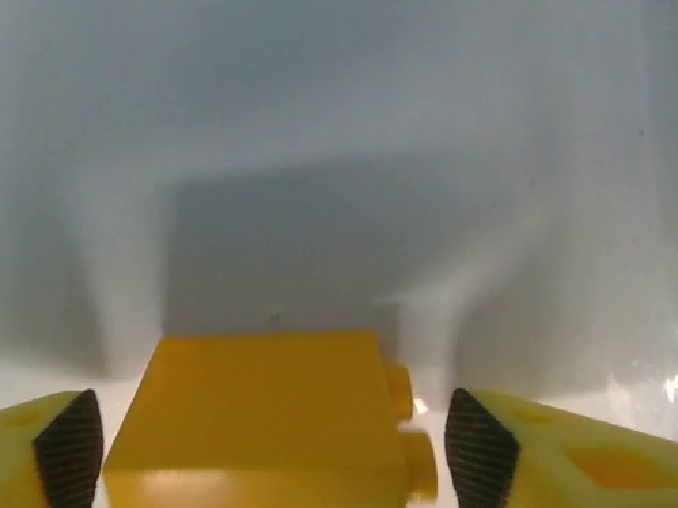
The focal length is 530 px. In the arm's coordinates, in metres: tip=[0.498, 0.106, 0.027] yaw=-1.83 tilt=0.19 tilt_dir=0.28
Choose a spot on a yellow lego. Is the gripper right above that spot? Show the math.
Yellow lego: at (264, 433)
Going straight down, the gripper lands at: (273, 417)
Gap right in the image ~ 0.001 m
Gap up in the image ~ 0.013 m (measured in the arm's xy plane; from this camera angle, the point appears below the landing spot)
Image right, in the arm's axes = (cos(yaw), sin(yaw)) = (cos(-1.83), sin(-1.83)) = (-0.256, -0.967)
Image up, in the arm's axes = (-sin(yaw), cos(yaw)) = (0.967, -0.256)
Move = gap right * image right + gap up * image up = 0.001 * (-0.256, -0.967) + 0.013 * (0.967, -0.256) = (0.012, -0.004) m
Goal = tip + move = (0.498, 0.106) + (0.012, -0.004) = (0.510, 0.102) m
Length of the move = sqrt(0.012**2 + (-0.004)**2) = 0.013 m
Lined up (within 0.02 m)? 0.013 < 0.02, so yes
